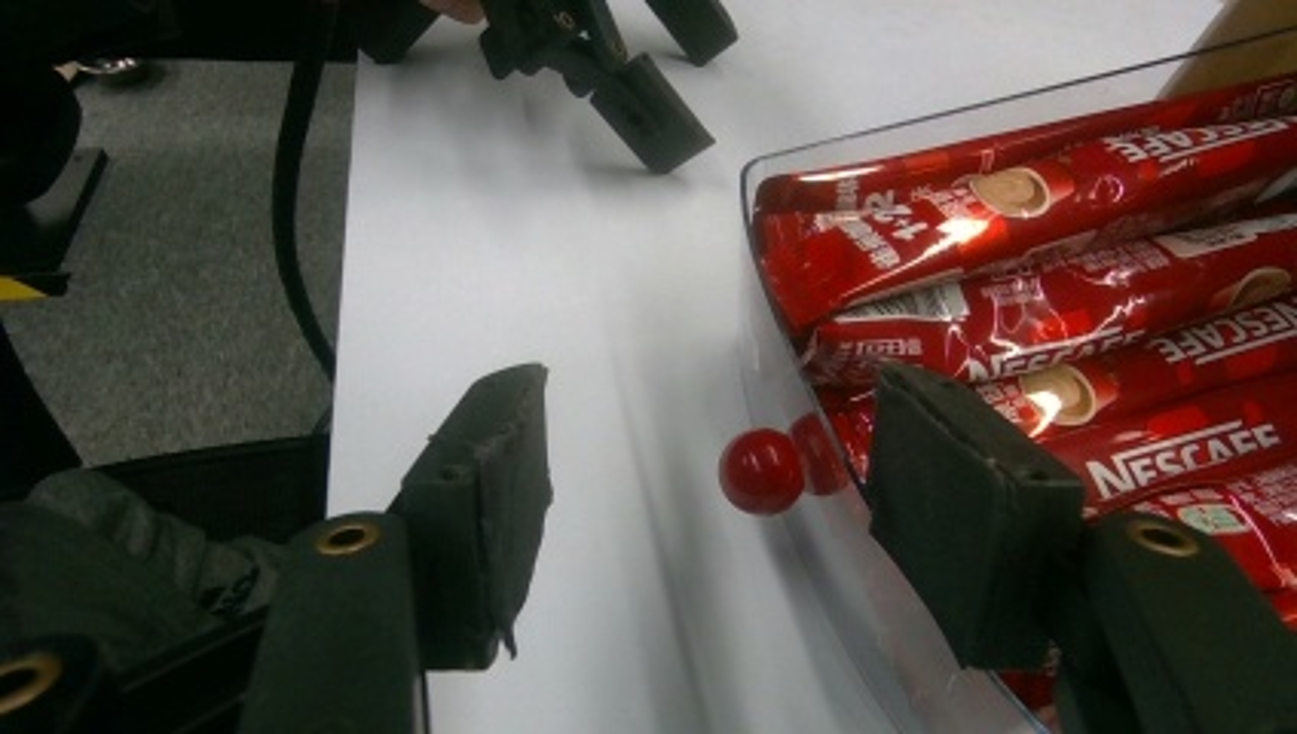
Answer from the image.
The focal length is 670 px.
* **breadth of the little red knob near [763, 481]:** 0.016 m
